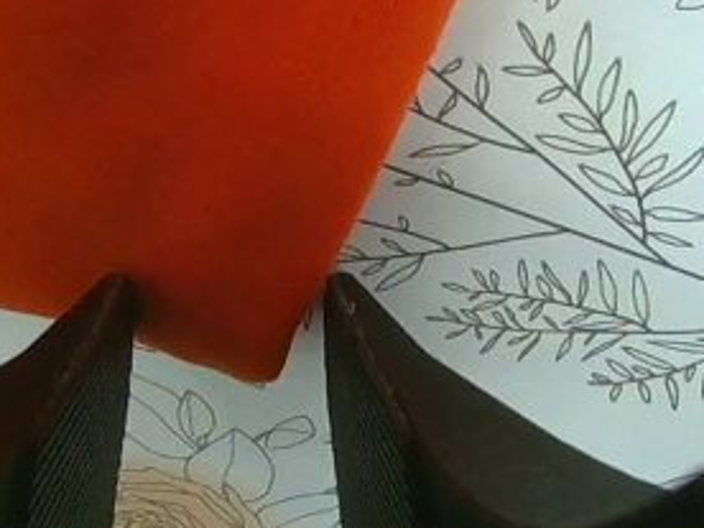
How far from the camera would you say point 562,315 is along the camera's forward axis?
0.506ft

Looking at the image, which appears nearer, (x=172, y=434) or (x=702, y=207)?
(x=702, y=207)

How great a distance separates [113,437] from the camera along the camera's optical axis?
0.401 ft

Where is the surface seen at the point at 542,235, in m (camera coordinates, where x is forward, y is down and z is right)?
(0.146, -0.004, 0.026)

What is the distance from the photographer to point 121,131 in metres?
0.122

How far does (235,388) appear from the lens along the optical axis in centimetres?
16.6

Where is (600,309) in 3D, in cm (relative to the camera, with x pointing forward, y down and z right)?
(15.3, 0.6, 3.6)

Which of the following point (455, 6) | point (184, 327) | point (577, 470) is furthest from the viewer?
point (184, 327)

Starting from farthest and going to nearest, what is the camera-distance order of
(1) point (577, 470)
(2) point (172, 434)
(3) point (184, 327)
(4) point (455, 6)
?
(2) point (172, 434) → (3) point (184, 327) → (4) point (455, 6) → (1) point (577, 470)

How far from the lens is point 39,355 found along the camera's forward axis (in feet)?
0.351

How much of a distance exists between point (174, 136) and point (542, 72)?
4.8 centimetres

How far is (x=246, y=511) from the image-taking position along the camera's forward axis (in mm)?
184

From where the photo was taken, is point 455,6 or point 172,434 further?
point 172,434

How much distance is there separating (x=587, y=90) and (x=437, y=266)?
0.034m

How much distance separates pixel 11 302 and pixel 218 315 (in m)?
0.030

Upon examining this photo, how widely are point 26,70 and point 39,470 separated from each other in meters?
0.056

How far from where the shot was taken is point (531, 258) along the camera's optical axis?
0.486 feet

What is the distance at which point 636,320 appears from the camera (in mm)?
154

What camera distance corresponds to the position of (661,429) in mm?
167

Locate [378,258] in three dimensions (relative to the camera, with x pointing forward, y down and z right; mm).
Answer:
(149, -1, 4)

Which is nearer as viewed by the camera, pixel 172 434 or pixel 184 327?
pixel 184 327

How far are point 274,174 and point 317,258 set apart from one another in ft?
0.053

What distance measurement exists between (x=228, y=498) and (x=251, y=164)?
0.078m
